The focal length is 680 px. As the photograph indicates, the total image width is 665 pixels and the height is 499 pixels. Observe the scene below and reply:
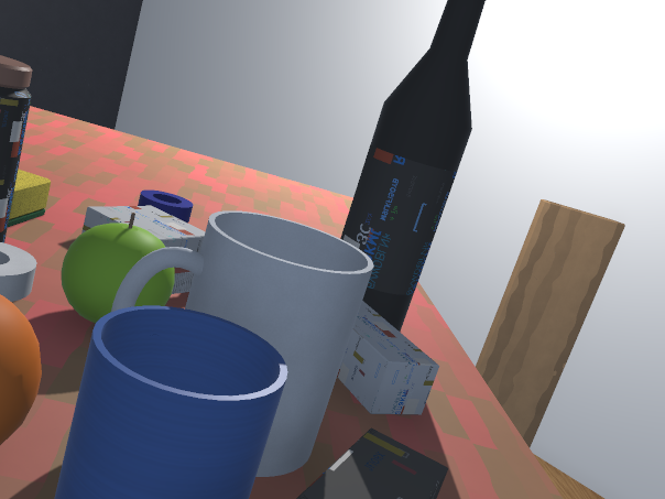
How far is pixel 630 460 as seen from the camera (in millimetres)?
2372

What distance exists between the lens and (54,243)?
557 millimetres

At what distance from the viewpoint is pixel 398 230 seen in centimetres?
55.6

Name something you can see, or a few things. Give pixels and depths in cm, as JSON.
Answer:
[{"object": "bottle", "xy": [415, 161], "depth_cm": 54.2}, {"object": "mug", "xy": [167, 430], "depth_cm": 22.5}]

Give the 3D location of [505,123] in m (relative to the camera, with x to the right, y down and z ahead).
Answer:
(0.670, -0.486, 2.672)

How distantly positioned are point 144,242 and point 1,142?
133mm

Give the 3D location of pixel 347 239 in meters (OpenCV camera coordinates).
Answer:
(0.012, -0.008, 0.579)

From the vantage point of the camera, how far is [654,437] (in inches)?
91.50

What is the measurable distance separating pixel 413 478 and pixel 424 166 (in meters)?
0.289

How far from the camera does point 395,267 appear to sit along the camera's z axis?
0.565 meters

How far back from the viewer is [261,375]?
282 millimetres

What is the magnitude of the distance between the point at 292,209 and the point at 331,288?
668 mm

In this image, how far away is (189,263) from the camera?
326 millimetres

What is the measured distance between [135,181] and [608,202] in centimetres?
198.5

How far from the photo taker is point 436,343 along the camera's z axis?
612mm
